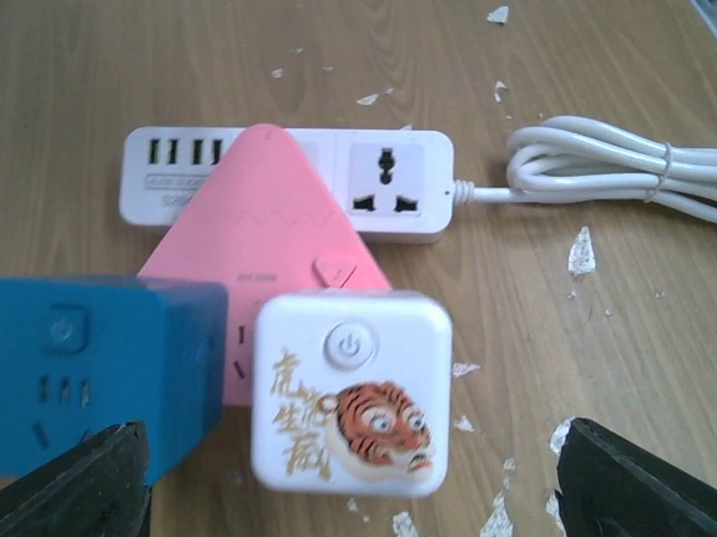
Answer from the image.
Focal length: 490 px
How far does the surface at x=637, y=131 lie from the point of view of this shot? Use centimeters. Its depth is about 28.0 cm.
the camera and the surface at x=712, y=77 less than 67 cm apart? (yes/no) Yes.
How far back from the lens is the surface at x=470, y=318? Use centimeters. Close to 23.7 cm.
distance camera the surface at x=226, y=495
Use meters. The surface at x=226, y=495 sits about 0.206 m away.
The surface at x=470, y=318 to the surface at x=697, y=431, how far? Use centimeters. Close to 10.7 cm.
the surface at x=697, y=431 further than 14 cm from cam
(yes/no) Yes.
